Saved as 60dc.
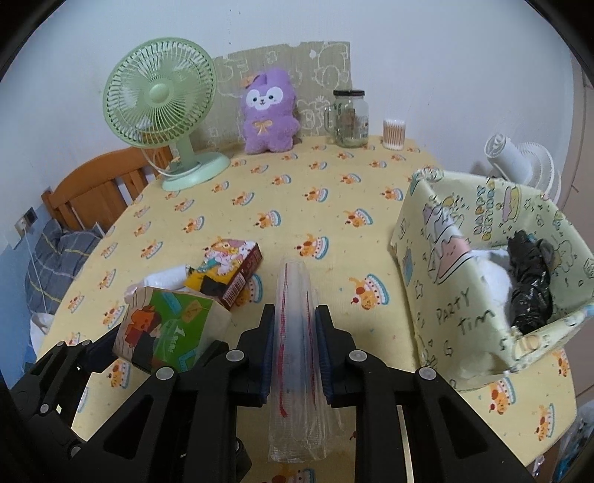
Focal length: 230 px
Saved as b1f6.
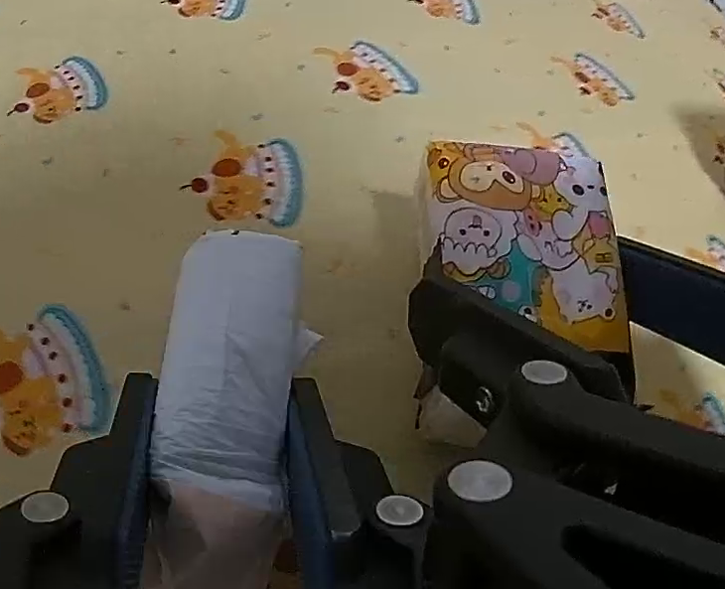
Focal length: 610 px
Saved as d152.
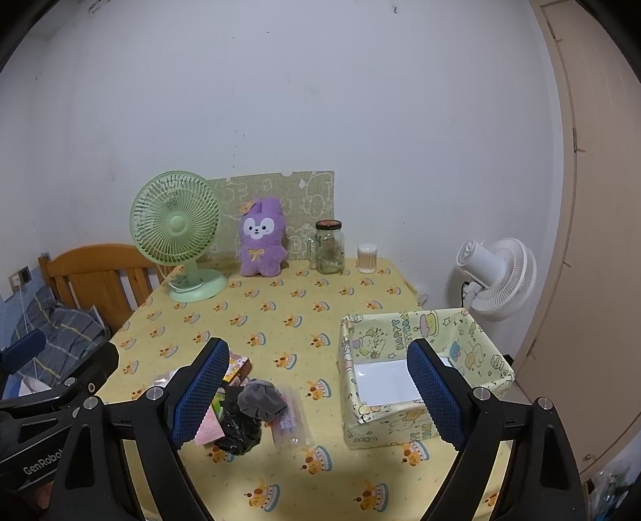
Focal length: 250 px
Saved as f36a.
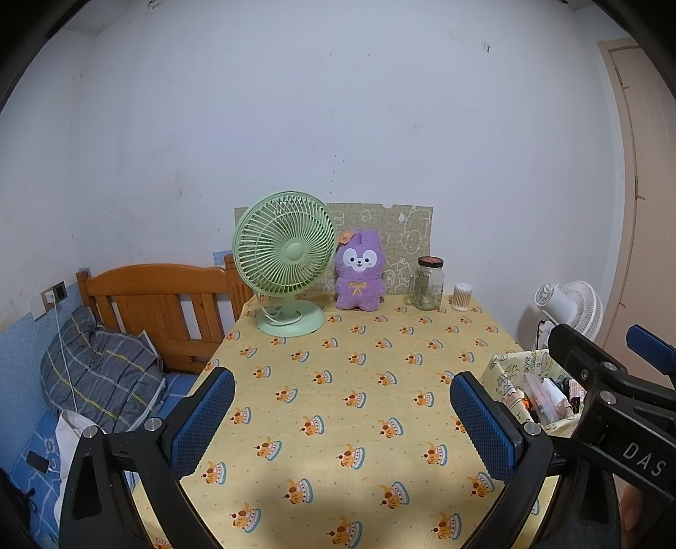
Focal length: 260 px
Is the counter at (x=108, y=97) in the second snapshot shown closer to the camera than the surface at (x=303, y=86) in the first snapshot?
yes
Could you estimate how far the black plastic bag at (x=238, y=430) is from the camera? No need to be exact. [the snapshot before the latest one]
232 mm
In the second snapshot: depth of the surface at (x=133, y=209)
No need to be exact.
167 mm
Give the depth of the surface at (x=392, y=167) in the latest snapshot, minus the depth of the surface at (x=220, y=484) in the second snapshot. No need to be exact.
571 mm
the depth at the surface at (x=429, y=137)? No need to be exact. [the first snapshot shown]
533 mm
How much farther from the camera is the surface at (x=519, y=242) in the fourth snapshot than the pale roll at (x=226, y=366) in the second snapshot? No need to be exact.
627 mm
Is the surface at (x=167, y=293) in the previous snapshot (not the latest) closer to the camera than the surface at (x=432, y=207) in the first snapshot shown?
no
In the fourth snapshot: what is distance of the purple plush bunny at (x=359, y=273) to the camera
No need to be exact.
684 mm
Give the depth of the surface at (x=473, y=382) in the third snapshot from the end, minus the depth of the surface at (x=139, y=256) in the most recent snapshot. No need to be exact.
-661 mm
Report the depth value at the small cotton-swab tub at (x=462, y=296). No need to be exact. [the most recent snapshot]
689 mm
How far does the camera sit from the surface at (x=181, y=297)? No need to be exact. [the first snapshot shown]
123 mm
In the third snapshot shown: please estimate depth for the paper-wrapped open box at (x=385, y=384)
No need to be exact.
320 mm
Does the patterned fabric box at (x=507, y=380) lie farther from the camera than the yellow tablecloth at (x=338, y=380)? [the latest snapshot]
no
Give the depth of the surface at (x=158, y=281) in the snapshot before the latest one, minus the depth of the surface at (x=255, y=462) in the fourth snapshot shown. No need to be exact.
510 mm
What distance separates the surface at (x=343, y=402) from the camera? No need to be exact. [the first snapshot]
65 mm
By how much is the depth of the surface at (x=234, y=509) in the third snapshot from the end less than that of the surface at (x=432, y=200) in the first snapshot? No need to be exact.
35 mm
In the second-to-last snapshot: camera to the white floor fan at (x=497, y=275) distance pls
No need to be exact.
641 mm
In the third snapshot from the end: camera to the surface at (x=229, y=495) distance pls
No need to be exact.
95 mm
